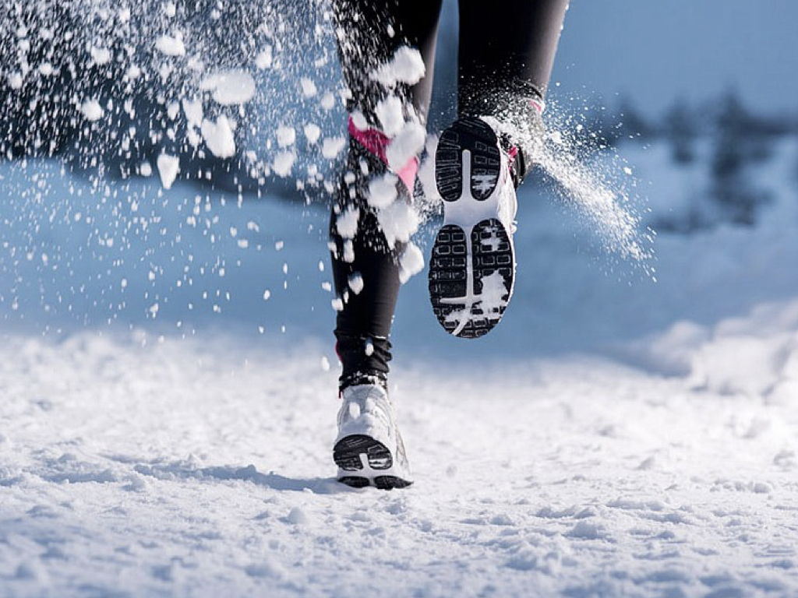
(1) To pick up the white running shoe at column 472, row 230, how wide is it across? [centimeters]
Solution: 8.0 cm wide.
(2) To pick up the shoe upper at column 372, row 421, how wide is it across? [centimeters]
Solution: 8.1 cm wide.
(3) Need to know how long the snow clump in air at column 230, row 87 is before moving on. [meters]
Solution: 0.069 m or so.
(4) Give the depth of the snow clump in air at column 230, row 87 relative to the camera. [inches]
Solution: It's about 62.2 in away.
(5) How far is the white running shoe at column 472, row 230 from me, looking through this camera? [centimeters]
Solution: It's 138.2 cm away.
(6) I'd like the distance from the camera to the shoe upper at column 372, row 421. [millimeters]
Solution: That's 1502 mm.
